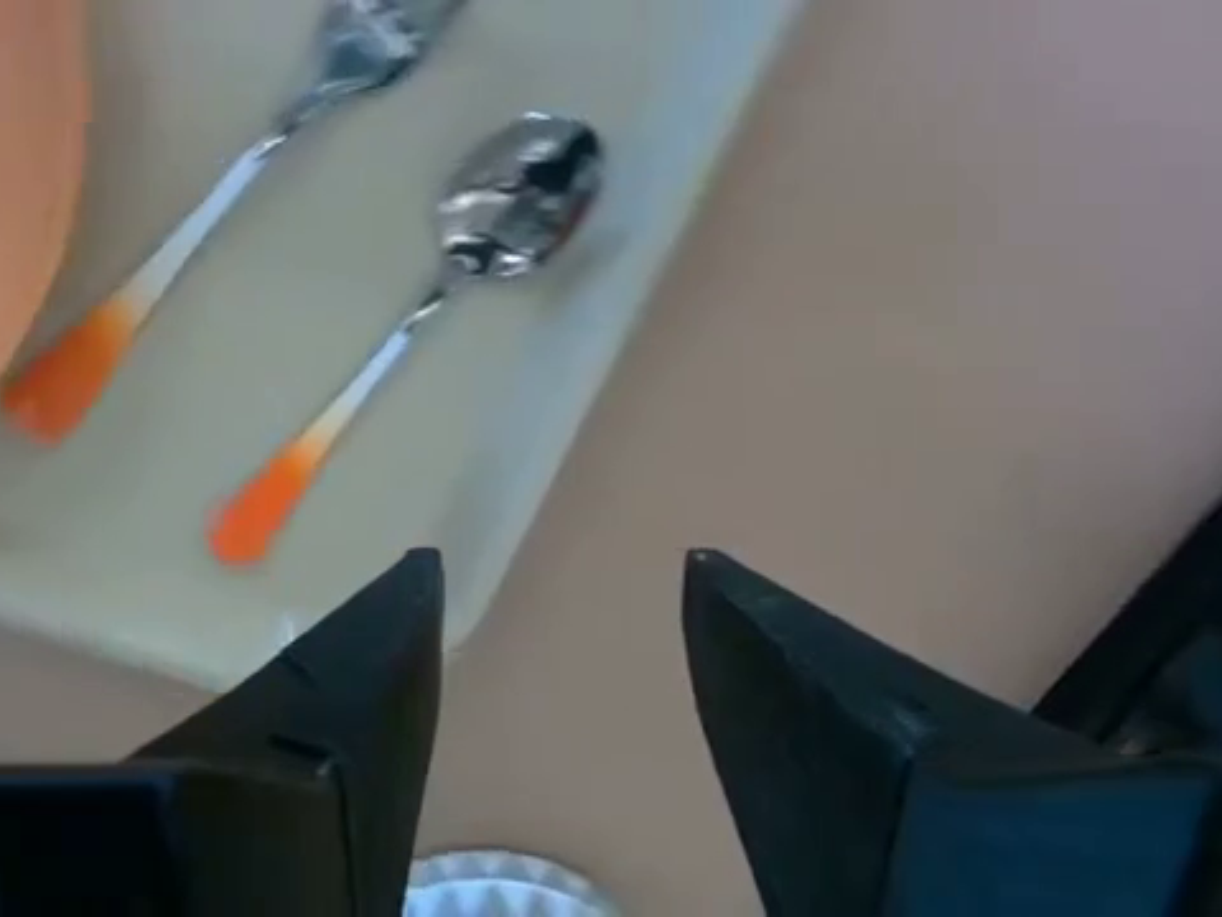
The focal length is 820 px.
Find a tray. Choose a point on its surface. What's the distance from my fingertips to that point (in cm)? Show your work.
Where the fingertips would meet: pixel (586, 600), depth ≈ 10.9 cm
Tray: pixel (36, 536), depth ≈ 27.7 cm
Forward = object depth - fingertip depth = 27.7 - 10.9 = 16.8 cm
Right of the fingertips ≈ -17.0 cm
Down from the fingertips ≈ 0.7 cm
Distance = √(forward² + right² + down²) = √(16.8² + (-17.0)² + 0.7²) = 23.9 cm
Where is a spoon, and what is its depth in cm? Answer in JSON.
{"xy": [523, 187], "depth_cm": 23.5}
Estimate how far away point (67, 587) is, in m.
0.286
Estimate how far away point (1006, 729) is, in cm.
6.2
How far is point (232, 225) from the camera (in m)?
0.240
